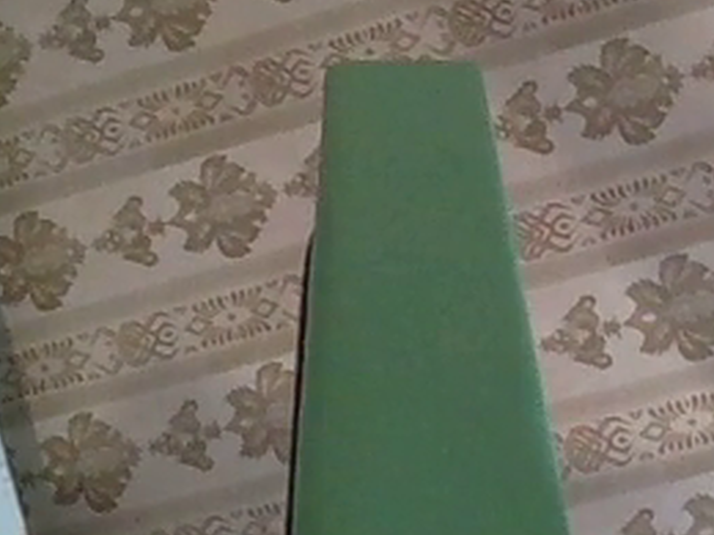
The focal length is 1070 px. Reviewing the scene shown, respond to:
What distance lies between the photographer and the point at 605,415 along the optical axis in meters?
0.67

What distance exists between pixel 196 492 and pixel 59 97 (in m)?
0.28

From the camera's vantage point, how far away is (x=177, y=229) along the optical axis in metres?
0.72

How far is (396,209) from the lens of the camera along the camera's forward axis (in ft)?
0.30

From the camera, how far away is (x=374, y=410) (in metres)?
0.07

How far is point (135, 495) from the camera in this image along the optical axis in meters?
0.73

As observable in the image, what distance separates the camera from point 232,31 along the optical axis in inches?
27.97

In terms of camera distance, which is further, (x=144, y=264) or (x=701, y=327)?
(x=144, y=264)

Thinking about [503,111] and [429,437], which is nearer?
[429,437]

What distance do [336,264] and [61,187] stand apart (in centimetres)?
67.7

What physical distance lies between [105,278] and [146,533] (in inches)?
6.84

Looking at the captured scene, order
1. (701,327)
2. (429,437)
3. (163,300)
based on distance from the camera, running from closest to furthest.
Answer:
(429,437) → (701,327) → (163,300)

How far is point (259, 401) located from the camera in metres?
0.71

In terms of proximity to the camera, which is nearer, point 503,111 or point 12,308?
point 503,111

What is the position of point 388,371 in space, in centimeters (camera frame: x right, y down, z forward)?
(0.2, 0.8, 7.8)

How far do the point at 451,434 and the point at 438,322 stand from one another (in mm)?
11

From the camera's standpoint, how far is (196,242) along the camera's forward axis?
717 mm

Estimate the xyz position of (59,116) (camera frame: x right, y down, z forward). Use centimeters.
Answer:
(-19.9, -10.1, 73.3)

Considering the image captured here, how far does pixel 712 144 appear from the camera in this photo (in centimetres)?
65.9

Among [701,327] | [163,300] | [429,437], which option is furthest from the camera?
[163,300]

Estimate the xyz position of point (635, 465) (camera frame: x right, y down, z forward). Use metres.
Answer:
(0.178, 0.126, 0.671)

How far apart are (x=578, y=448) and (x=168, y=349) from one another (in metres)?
0.28

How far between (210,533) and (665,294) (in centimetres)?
33.8
